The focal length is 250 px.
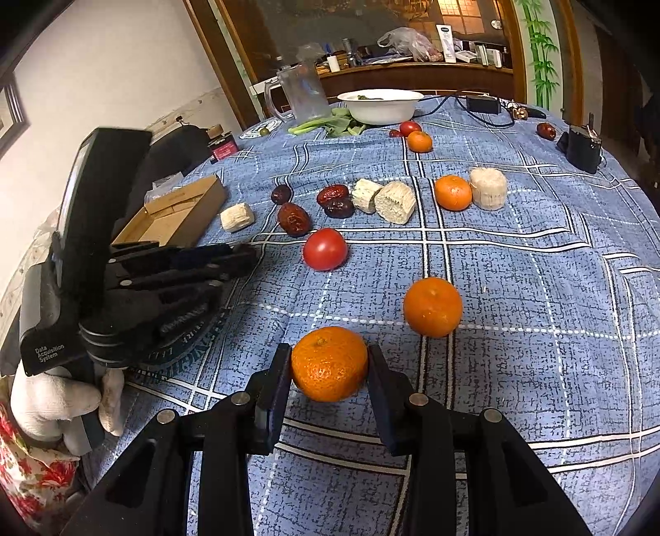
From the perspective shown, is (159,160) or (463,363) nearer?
(463,363)

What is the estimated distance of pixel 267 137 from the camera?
1.679 ft

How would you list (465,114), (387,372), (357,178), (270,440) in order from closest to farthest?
(270,440) < (387,372) < (357,178) < (465,114)

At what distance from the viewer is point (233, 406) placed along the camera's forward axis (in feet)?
0.234

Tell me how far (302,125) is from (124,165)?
0.471m

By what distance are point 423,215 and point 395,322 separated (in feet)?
0.351

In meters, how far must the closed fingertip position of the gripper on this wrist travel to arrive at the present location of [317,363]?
0.031

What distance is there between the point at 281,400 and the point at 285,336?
79 millimetres

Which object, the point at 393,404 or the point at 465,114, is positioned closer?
the point at 393,404

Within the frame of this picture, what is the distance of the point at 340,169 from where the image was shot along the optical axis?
281 millimetres

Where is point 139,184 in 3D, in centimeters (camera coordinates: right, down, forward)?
(-90.8, -48.9, 91.6)

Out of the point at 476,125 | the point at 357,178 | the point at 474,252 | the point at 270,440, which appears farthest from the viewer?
the point at 476,125

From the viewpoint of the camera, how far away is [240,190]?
330 mm

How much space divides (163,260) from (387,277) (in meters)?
0.165

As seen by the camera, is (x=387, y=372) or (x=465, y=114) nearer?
(x=387, y=372)

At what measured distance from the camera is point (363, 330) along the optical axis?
5.96 inches

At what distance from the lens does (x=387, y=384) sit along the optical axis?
8.4 centimetres

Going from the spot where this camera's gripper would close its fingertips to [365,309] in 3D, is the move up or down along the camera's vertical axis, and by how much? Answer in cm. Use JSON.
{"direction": "up", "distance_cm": 2.1}

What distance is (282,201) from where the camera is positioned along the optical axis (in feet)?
0.902

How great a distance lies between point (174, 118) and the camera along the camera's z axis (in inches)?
42.92

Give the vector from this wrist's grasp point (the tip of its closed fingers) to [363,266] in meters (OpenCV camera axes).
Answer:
(0.026, -0.049, 0.055)

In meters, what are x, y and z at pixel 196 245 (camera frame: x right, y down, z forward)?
(-0.159, -0.047, 0.279)

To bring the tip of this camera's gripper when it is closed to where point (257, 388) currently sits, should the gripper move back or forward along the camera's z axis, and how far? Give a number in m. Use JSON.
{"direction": "back", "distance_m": 0.044}

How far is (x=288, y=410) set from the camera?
13.0 centimetres

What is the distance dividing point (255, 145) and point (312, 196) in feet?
1.044

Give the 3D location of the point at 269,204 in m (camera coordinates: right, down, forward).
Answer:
(-0.066, -0.094, 0.284)

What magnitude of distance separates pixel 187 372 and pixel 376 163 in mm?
279
